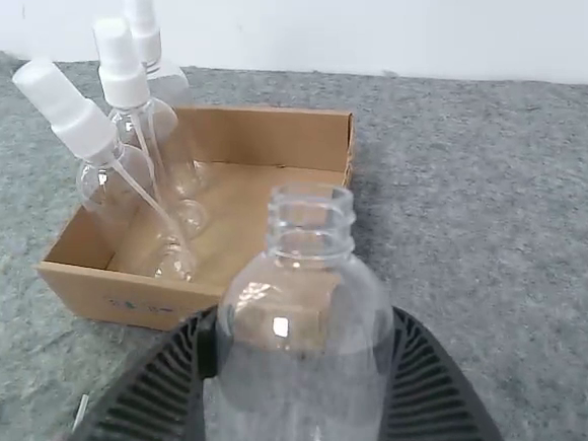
1. Please tell me the depth of point (61, 371) as seen from the camera.
25.4 cm
2. What depth would a depth sensor at the camera report for the uncapped bottle seen at (309, 256)?
11.0 cm
3. depth of point (177, 43)
49.1 cm
